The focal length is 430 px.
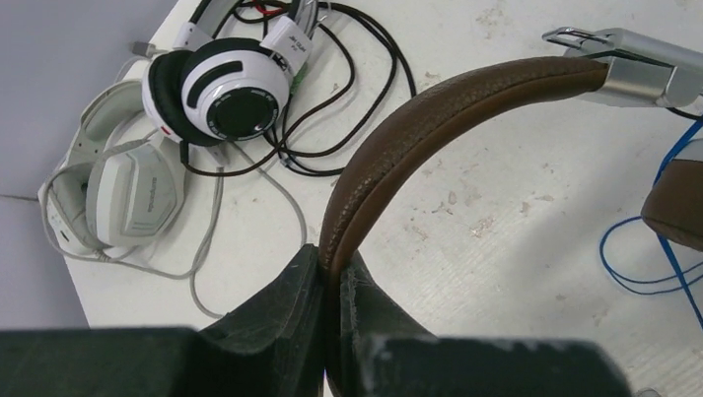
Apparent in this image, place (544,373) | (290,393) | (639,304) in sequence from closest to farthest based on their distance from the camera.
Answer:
(544,373) < (290,393) < (639,304)

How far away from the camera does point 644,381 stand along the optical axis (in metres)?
0.270

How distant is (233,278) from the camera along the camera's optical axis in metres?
0.446

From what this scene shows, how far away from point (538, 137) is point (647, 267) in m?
0.114

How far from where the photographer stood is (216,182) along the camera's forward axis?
469 millimetres

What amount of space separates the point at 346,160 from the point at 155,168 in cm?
20.3

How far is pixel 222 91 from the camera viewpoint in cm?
36.2

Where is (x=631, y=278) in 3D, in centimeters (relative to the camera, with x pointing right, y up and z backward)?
(18.6, -5.3, -28.1)

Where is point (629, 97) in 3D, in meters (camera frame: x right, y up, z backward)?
(0.076, 0.028, -0.116)

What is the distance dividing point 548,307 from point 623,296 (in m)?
0.047

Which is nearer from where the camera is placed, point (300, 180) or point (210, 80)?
point (210, 80)

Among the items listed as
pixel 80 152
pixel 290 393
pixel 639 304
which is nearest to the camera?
pixel 290 393

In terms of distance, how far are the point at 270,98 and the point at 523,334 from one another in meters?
0.284

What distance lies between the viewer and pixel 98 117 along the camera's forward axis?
1.764ft

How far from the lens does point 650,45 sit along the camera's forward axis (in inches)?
4.31

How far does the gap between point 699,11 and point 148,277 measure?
1.870ft

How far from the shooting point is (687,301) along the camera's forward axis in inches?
10.45

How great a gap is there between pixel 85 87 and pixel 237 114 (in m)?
0.340

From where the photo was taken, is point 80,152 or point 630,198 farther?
point 80,152

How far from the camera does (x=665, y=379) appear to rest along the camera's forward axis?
0.871 feet

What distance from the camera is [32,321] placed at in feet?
1.768

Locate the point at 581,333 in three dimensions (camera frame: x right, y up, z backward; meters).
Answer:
(0.158, -0.093, -0.290)

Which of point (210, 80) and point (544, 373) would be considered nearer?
point (544, 373)
